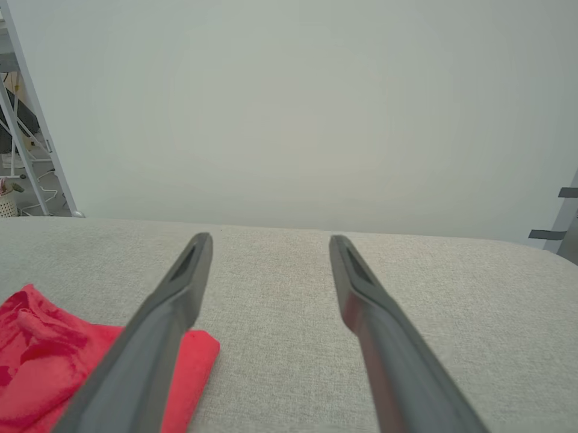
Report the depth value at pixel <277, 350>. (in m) 0.265 m
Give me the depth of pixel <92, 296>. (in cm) 31.8 cm
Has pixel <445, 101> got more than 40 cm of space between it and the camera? yes
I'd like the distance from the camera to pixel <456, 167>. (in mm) 594 mm
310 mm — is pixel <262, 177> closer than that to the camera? no
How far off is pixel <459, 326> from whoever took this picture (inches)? 11.7 in
